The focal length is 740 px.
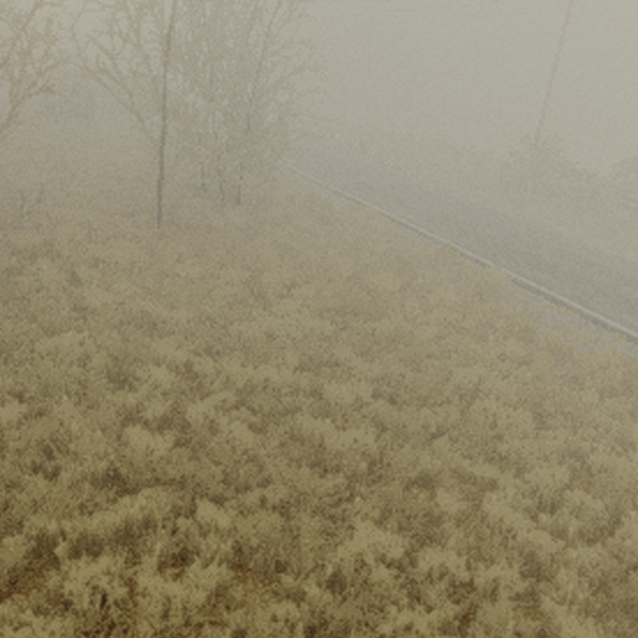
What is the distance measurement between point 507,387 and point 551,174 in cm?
2842

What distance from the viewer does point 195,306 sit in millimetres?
13439

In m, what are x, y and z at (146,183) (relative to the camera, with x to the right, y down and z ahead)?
(-5.77, -4.67, 25.15)

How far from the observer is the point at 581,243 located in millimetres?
26571

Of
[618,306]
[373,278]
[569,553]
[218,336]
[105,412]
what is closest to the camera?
[569,553]

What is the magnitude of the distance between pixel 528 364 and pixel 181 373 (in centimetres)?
657

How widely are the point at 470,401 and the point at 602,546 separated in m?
4.15

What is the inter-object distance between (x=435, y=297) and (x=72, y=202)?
10427mm

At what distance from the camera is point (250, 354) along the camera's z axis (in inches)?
455

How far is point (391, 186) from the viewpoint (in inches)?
1303

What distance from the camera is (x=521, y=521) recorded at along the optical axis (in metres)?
8.25

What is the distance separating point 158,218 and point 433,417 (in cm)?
1102

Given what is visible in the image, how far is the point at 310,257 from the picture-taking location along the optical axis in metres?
18.1

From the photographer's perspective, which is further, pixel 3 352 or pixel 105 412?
pixel 3 352

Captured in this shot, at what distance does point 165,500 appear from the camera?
814 cm

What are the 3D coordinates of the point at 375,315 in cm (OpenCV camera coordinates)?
(117, -12, 1480)

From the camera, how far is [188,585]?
680 centimetres

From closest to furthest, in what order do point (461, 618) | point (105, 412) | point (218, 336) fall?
point (461, 618) < point (105, 412) < point (218, 336)

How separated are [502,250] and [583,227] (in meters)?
9.90

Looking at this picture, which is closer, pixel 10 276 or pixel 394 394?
pixel 394 394

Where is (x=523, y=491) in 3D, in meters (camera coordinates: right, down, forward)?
(2.62, 2.14, 9.46)

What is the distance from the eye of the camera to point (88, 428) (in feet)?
30.6

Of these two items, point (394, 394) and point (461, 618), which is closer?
point (461, 618)
